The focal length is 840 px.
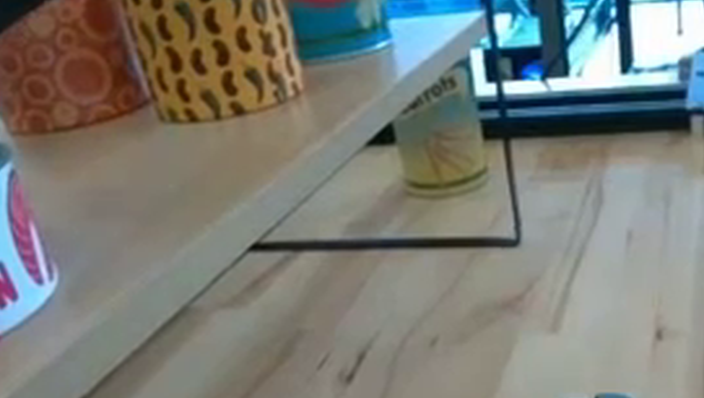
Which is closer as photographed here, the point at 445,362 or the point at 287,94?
the point at 287,94

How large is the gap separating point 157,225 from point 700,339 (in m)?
0.272

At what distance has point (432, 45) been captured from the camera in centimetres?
41.7

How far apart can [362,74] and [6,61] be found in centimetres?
14.2

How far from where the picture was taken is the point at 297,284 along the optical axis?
0.543 m

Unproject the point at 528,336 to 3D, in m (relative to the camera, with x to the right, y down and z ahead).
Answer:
(0.092, 0.072, 0.428)

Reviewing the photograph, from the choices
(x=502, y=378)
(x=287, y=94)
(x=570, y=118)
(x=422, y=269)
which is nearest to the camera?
(x=287, y=94)

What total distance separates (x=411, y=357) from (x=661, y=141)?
33.4 centimetres

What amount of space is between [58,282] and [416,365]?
236mm

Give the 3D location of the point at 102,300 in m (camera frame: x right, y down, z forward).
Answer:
(-0.057, 0.024, 0.210)

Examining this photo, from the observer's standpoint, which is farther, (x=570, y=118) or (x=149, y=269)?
(x=570, y=118)

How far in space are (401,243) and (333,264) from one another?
47mm

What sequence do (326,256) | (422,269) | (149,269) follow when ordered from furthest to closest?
(326,256) > (422,269) > (149,269)

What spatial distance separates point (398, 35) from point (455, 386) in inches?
7.28

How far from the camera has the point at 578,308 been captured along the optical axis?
44.3 centimetres

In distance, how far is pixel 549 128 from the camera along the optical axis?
721mm

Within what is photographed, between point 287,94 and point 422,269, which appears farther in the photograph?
point 422,269

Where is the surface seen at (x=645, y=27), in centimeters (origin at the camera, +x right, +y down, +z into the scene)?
(99.0, -58.3, 277.9)

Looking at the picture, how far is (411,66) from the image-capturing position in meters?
0.382

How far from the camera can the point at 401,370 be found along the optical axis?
1.397 ft

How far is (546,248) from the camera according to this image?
51.9 centimetres

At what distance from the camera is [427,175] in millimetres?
641

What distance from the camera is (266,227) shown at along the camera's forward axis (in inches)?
10.31
